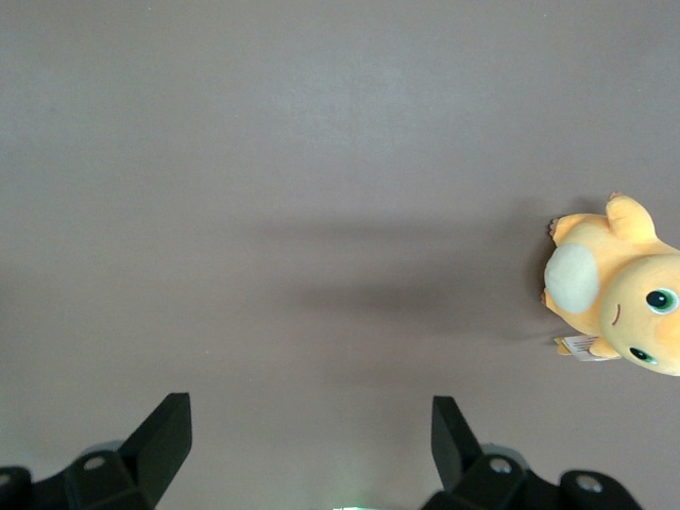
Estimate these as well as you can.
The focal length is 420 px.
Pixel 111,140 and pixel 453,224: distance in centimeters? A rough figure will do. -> 46 centimetres
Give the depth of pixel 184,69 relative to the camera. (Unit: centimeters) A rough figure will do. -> 52 centimetres
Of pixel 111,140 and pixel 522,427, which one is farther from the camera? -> pixel 522,427
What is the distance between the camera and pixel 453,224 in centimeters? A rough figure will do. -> 56 centimetres
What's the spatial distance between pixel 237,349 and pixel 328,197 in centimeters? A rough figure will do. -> 26 centimetres
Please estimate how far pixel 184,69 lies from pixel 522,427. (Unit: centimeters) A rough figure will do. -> 69 centimetres
